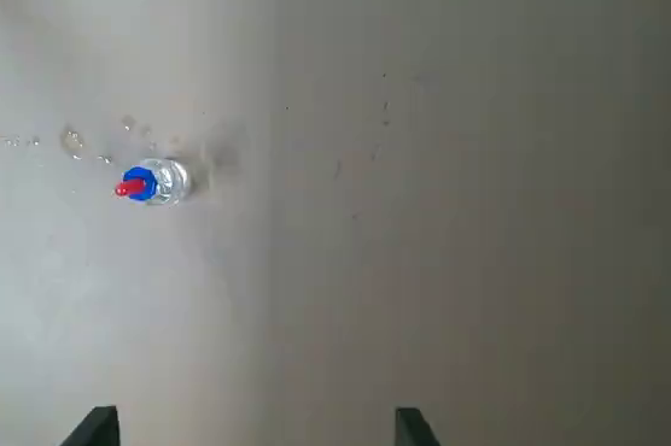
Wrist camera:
Input: Checking alignment with the bottle located at column 159, row 181: does the arm go left or right?
Output: left
Input: Looking at the image, does the red dropper bulb located at column 135, row 186 sit to the right of the end effector? Answer yes or no.
Output: no
Input: Teleop check — nudging the hand 60 centimetres forward, would it still be short of the red dropper bulb located at column 135, row 186? Answer yes or no.
Output: no
Input: How far is it, along the gripper's heading, from the fingertips to the bottle located at column 159, row 181?
Output: 36.4 centimetres
